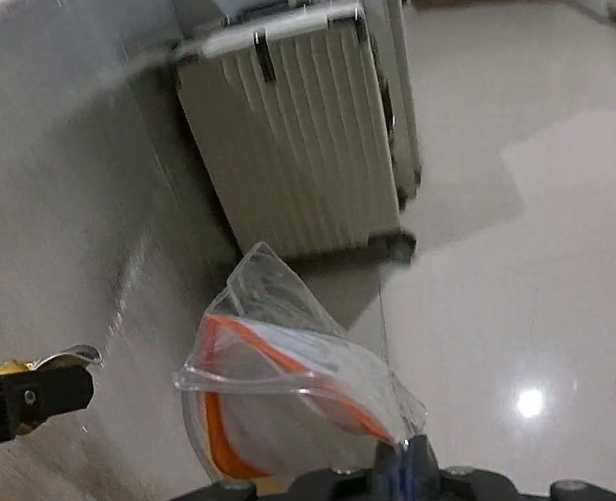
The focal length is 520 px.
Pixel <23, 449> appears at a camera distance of 38.9 cm.
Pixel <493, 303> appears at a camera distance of 94.3 cm.
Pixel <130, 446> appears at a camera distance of 56.5 cm.
